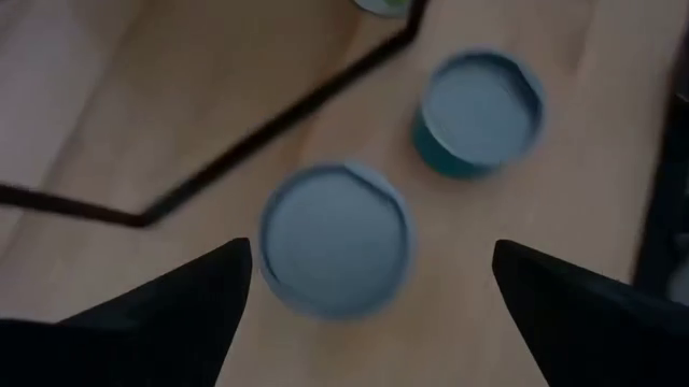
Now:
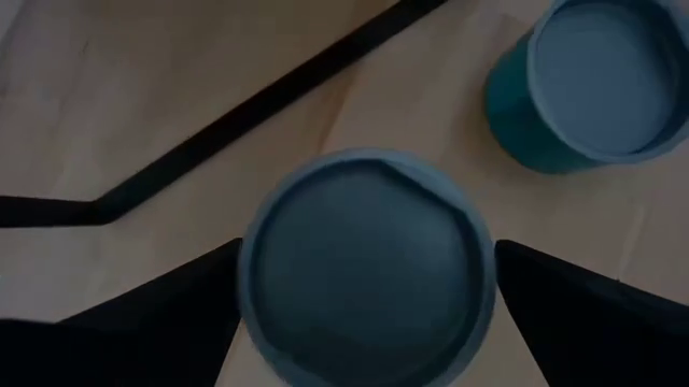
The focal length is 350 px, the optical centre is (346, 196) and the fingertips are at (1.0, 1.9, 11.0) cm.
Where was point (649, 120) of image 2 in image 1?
[519, 134]
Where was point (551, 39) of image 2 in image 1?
[442, 89]
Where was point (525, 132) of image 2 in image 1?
[433, 150]
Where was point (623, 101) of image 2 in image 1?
[501, 123]
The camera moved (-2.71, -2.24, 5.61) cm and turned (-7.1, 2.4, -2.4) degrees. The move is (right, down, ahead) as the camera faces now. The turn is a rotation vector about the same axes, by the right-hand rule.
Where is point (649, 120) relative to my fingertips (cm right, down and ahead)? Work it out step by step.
In image 1: (519, 134)
Lens distortion: small
Corrected for the turn = (519, 134) rotated by (7.1, -2.4, 2.4) degrees = (509, 97)
Disparity in x = 509 - 649 = -140 px
Pixels from centre = 509 - 346 = 163 px
Depth = (focal length * move right - pixels from centre * move ahead) / disparity = (350 * (-2.71) - 163 * 5.61) / (-140) = (-948.5 - 914.43) / (-140) = -1862.93 / (-140) = 13.3 cm
Right of the camera ~ 11.7 cm
Down from the camera ~ -2.9 cm
Offset = (right, down, depth) - fingertips = (11.7, -2.9, 13.3) - (1.0, 1.9, 11.0) = (10.7, -4.8, 2.3) cm
Between the fingers? no
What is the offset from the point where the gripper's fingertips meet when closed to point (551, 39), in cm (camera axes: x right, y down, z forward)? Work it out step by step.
In image 1: (442, 89)
Lens distortion: small
Corrected for the turn = (442, 89) rotated by (7.1, -2.4, 2.4) degrees = (436, 45)
Disparity in x = 436 - 551 = -115 px
Pixels from centre = 436 - 346 = 90 px
Depth = (focal length * move right - pixels from centre * move ahead) / disparity = (350 * (-2.71) - 90 * 5.61) / (-115) = (-948.5 - 504.9) / (-115) = -1453.4 / (-115) = 12.6 cm
Right of the camera ~ 7.5 cm
Down from the camera ~ -5.8 cm
Offset = (right, down, depth) - fingertips = (7.5, -5.8, 12.6) - (1.0, 1.9, 11.0) = (6.5, -7.7, 1.6) cm
Between the fingers? no
